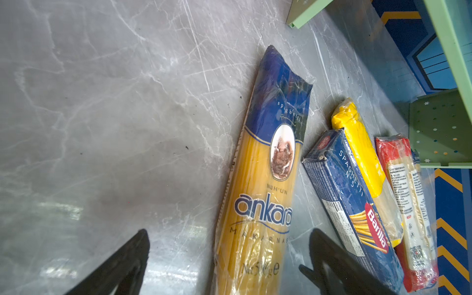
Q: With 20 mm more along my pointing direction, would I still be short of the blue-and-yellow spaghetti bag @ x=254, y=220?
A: Yes
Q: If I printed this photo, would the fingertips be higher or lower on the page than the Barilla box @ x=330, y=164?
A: Lower
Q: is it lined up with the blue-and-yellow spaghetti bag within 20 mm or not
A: No
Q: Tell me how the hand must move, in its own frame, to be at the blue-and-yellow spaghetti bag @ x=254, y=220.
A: Right 23 mm, down 33 mm and forward 40 mm
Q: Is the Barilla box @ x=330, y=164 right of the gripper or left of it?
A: Right
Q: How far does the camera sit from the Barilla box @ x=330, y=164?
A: Approximately 203 mm
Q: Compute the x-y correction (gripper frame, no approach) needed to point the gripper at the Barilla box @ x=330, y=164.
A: Right 125 mm and down 24 mm
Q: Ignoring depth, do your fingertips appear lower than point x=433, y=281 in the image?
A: No
